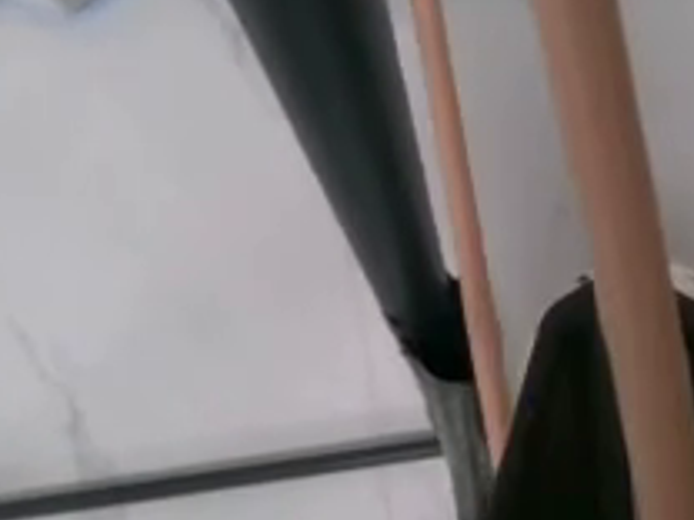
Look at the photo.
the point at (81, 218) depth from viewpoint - 115.5 centimeters.
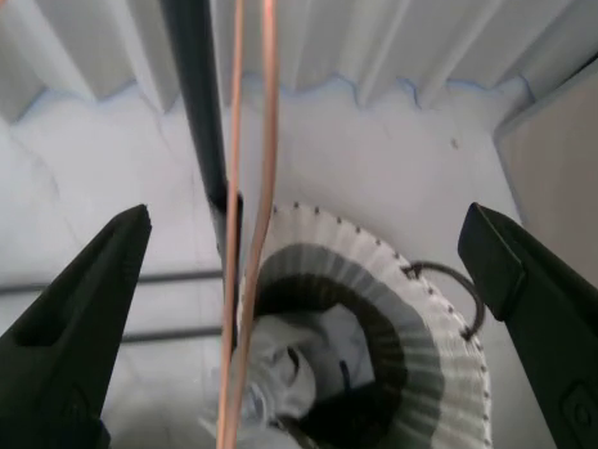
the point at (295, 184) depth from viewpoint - 120.3 centimeters.
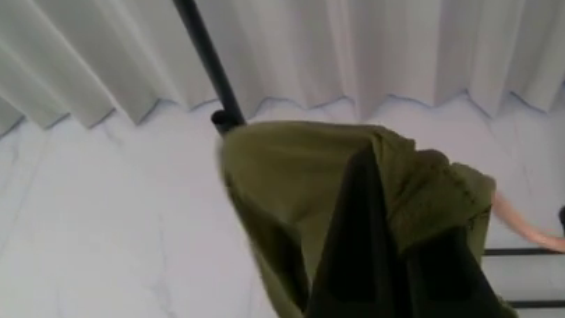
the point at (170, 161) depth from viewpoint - 156.7 centimeters.
